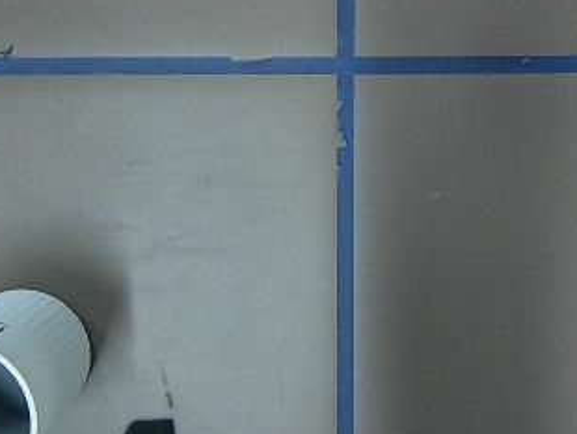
Question: What is the distance between the camera and the surface at (576,135)?
Answer: 475 mm

Question: What is the distance between the camera and the surface at (477,149)?
Answer: 481 mm

Question: What is the distance between the camera and the surface at (458,295)?
Answer: 498 mm

Question: What is the distance between the camera and the surface at (334,250)?
Answer: 499 mm

